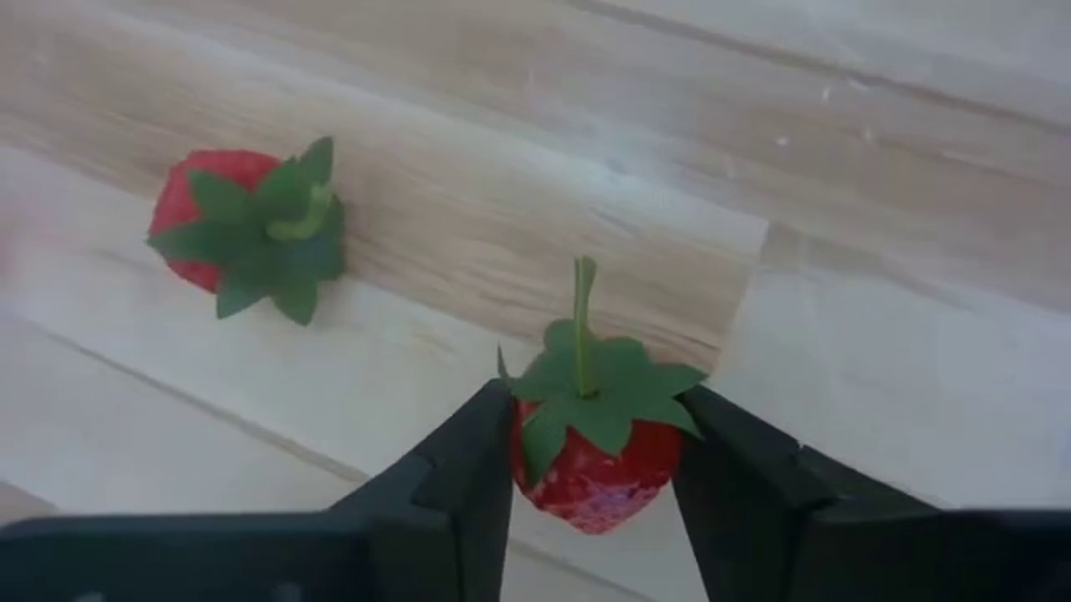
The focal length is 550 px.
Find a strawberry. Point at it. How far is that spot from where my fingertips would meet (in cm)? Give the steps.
Where the fingertips would meet: pixel (591, 396), depth ≈ 10.9 cm
Strawberry: pixel (599, 418), depth ≈ 9.0 cm
Forward = object depth − fingertip depth = 9.0 − 10.9 = -1.9 cm
Right of the fingertips ≈ 0.0 cm
Down from the fingertips ≈ 0.1 cm
Straight-line distance = √(forward² + right² + down²) = √((-1.9)² + 0.0² + 0.1²) = 1.9 cm
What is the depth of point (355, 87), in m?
0.134
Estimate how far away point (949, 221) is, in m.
0.113
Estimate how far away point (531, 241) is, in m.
0.127
